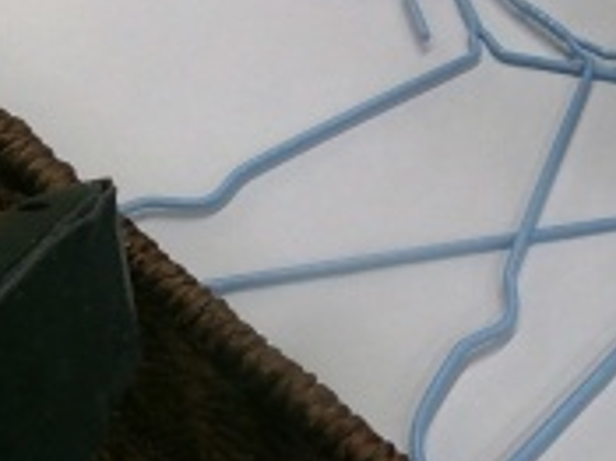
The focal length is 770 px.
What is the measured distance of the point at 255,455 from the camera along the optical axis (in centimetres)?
14.5

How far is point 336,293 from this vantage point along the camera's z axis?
0.269m

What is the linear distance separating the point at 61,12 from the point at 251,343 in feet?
0.921

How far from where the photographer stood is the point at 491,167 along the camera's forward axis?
0.307 metres

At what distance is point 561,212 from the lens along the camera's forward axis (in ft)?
0.964

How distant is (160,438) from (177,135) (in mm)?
138

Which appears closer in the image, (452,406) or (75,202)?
(75,202)

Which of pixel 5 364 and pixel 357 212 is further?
pixel 357 212

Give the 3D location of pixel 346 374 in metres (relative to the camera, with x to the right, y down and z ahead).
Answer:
(0.013, 0.048, 0.249)

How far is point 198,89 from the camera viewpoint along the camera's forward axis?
329 mm

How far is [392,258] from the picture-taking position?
27.6 cm

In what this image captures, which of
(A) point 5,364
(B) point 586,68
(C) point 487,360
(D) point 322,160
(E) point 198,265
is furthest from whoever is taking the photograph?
(B) point 586,68

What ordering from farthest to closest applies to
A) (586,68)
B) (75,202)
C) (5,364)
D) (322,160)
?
(586,68), (322,160), (75,202), (5,364)

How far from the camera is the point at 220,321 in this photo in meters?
0.123

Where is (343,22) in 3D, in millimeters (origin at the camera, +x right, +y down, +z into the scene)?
(17, -94, 359)

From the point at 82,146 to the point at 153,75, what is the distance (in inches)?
1.84

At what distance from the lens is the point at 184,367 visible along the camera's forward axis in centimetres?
14.2

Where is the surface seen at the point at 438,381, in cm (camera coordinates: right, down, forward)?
(4.3, 5.0, 24.7)

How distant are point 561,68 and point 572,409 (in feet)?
0.554

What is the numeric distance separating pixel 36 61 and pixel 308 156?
123 mm

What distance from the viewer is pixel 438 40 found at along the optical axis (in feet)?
1.160

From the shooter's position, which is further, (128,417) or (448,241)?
(448,241)
